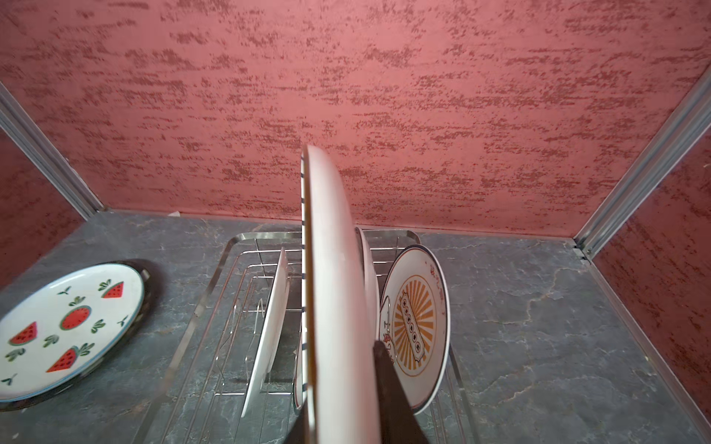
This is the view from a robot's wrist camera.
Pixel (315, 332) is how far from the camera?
2.5 in
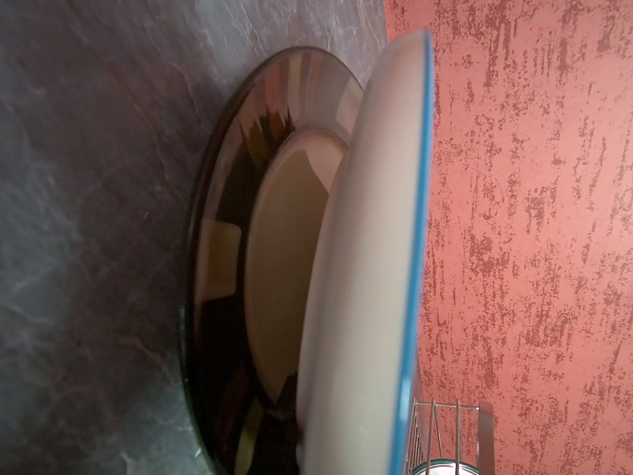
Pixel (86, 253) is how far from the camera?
2.9 in
